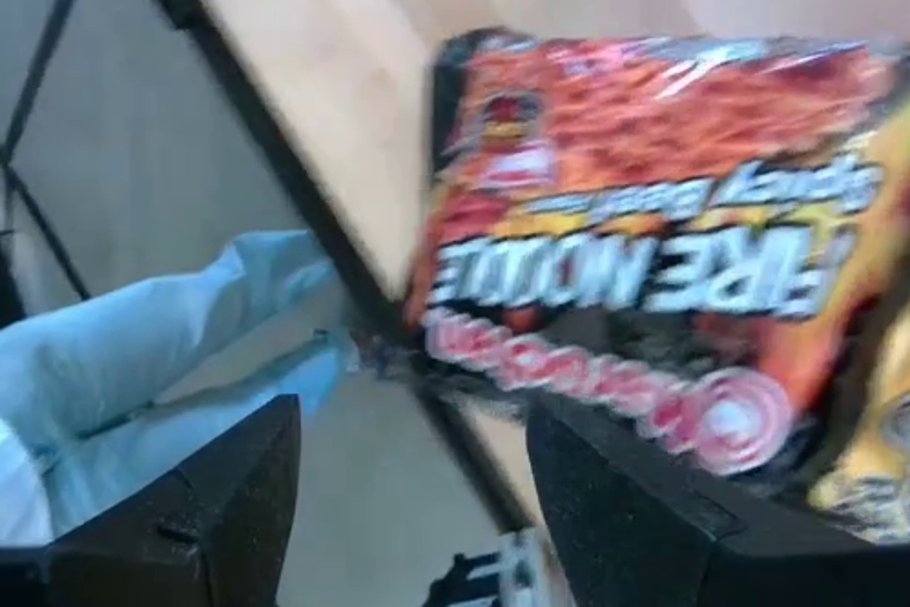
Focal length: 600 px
Q1. For alignment with the yellow Maruchan packet near (889,493), is a rightward move of the end effector required?
A1. yes

Q2. Would a move to the left bring the gripper in line with the red Maruchan packet near (690,188)?
A2. no

Q3. Tell me the distance from the viewpoint to the red Maruchan packet near (690,188). Answer in cm. Answer in a sentence.
A3. It's 13.2 cm away.

Q4. Give the vertical distance between the gripper's pointing direction and the red Maruchan packet near (690,188) in the hand-mounted camera view. Answer in cm. Answer in a sentence.
A4. Offset is 3.8 cm up.

Q5. Along the approach axis only, how far from the fingertips to the yellow Maruchan packet near (889,493)? Answer in cm. Answer in a sentence.
A5. That'd be 2.4 cm.

Q6. Tell me whether the yellow Maruchan packet near (889,493) is above or below the gripper axis in the wrist view, and how far. Answer in cm. Tell me briefly.
A6. 3.2 cm down in the wrist view.

